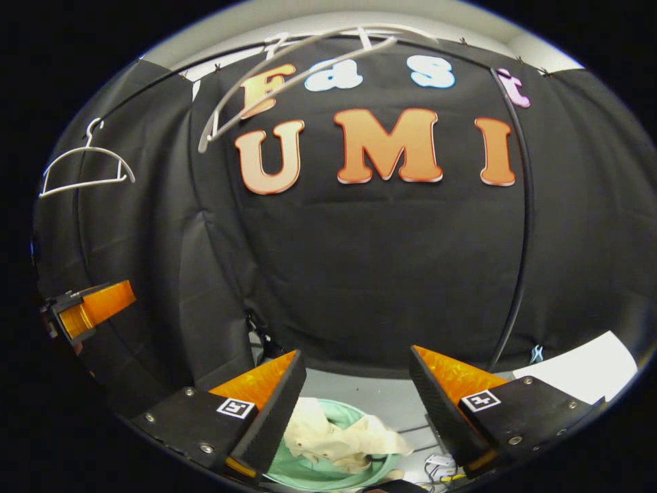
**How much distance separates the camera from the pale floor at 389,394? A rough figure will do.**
Around 89 cm

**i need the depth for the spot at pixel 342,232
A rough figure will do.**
Around 83 cm

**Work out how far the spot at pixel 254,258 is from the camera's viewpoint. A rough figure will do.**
Around 100 cm

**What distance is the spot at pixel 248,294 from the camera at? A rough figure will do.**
Around 107 cm

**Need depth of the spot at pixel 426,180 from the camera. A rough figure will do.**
Around 68 cm

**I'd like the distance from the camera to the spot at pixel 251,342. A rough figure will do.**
Around 118 cm

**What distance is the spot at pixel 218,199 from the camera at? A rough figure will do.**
Around 90 cm

